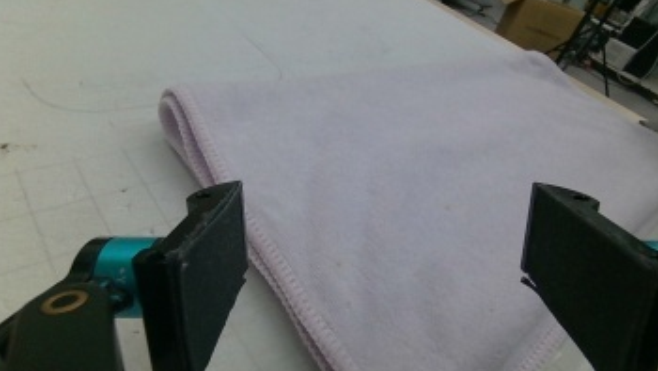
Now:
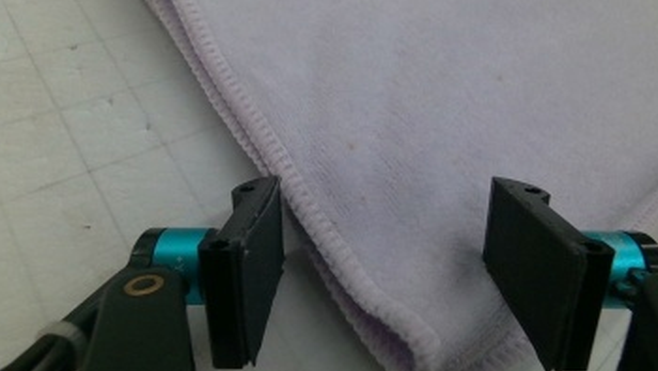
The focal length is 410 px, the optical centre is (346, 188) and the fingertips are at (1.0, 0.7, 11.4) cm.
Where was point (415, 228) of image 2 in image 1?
[389, 324]
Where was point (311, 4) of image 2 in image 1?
[304, 157]
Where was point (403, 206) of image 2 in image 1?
[379, 308]
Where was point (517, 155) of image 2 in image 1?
[465, 267]
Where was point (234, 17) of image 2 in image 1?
[247, 165]
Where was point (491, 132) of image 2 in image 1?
[446, 250]
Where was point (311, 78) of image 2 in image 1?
[306, 213]
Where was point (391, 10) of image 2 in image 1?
[364, 159]
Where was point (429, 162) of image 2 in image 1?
[397, 275]
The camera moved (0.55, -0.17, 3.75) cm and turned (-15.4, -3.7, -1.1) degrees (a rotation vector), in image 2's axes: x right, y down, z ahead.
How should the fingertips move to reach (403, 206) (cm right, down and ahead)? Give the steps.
Same point in image 1: (379, 308)
Lens distortion: small
With the camera's turn undone = (379, 308) rotated by (15.4, 3.7, 1.1) degrees = (403, 196)
Shift in y = 196 - 206 = -10 px
Pixels from centre = 196 - 188 = 8 px
Depth = (focal length · move down - pixels from centre · move ahead) / shift = (410 · (-0.17) - 8 · 3.75) / (-10) = (-69.7 - 30) / (-10) = -99.7 / (-10) = 10.0 cm
Right of the camera = (x - centre x) · depth / focal length = (403 - 346) · 10.0 / 410 = 1.4 cm
Down from the camera = (y - centre y) · depth / focal length = (206 - 188) · 10.0 / 410 = 0.4 cm
Offset = (right, down, depth) - fingertips = (1.4, 0.4, 10.0) - (1.0, 0.7, 11.4) = (0.4, -0.3, -1.4) cm
Between the fingers? yes
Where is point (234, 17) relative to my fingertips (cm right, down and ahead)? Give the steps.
Same point in image 1: (247, 165)
Lens distortion: small
With the camera's turn undone = (247, 165) rotated by (15.4, 3.7, 1.1) degrees = (272, 49)
Shift in x = 272 - 234 = 38 px
Pixels from centre = 272 - 346 = -74 px
Depth = (focal length · move right - pixels from centre · move ahead) / shift = (410 · 0.55 - (-74) · 3.75) / 38 = (225.5 - (-277.5)) / 38 = 503 / 38 = 13.2 cm
Right of the camera = (x - centre x) · depth / focal length = (234 - 346) · 13.2 / 410 = -3.6 cm
Down from the camera = (y - centre y) · depth / focal length = (17 - 188) · 13.2 / 410 = -5.5 cm
Offset = (right, down, depth) - fingertips = (-3.6, -5.5, 13.2) - (1.0, 0.7, 11.4) = (-4.6, -6.2, 1.8) cm
Between the fingers? no
